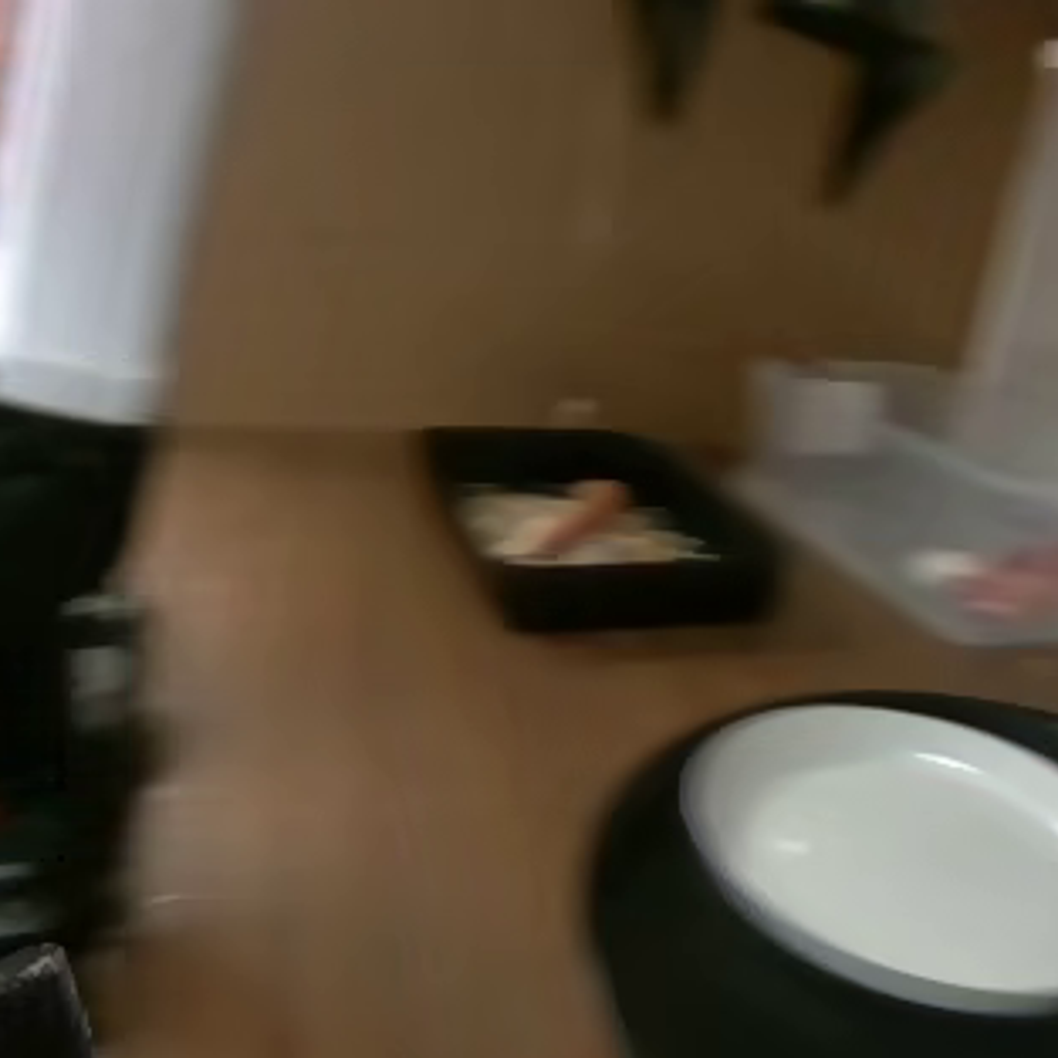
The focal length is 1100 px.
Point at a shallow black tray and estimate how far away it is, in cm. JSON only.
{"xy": [654, 593], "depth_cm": 64.3}
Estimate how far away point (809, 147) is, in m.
0.946
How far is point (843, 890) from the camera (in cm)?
43.3
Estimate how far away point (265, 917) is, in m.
0.388
